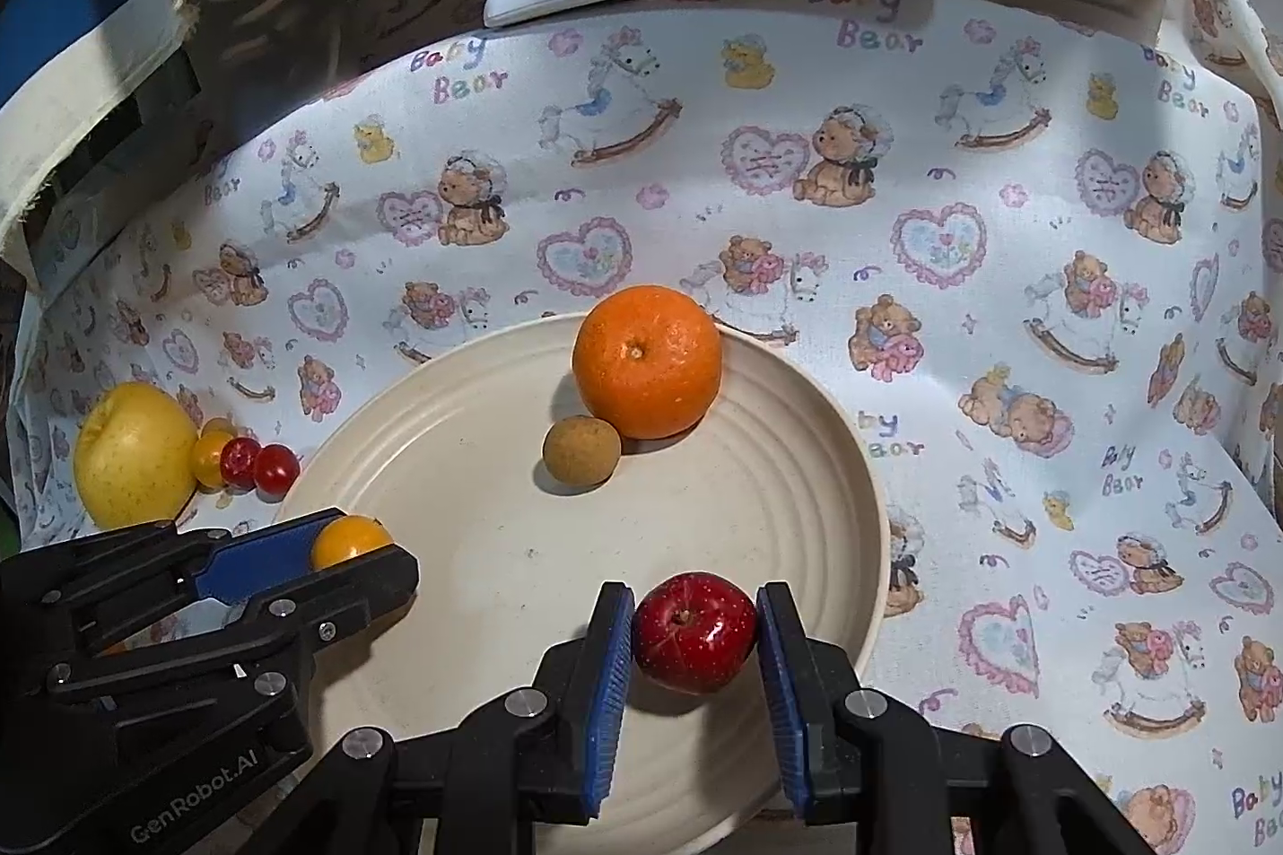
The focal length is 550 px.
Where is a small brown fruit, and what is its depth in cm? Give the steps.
Pixel: (582, 448)
Endpoints: (544, 439), (617, 463)
Apparent span = √((617 − 544)² + (463 − 439)²) = 77 px
Actual span ≈ 2.4 cm
Distance from the camera = focal length × actual span / apparent span = 550 × 2.4 / 77 = 17.1 cm
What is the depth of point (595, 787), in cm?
6.4
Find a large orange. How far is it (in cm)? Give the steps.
Pixel: (647, 363)
Endpoints: (647, 285), (647, 439)
Apparent span = 439 − 285 = 154 px
Actual span ≈ 5.0 cm
Distance from the camera = focal length × actual span / apparent span = 550 × 5.0 / 154 = 17.9 cm
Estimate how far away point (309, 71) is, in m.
0.149
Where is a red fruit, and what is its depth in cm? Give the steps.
Pixel: (692, 622)
Endpoints: (659, 684), (725, 580)
Apparent span = √((725 − 659)² + (684 − 580)²) = 123 px
Actual span ≈ 2.6 cm
Distance from the camera = focal length × actual span / apparent span = 550 × 2.6 / 123 = 11.6 cm
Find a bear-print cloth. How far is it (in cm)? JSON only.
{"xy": [1051, 294], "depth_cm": 16.7}
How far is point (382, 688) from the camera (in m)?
0.131
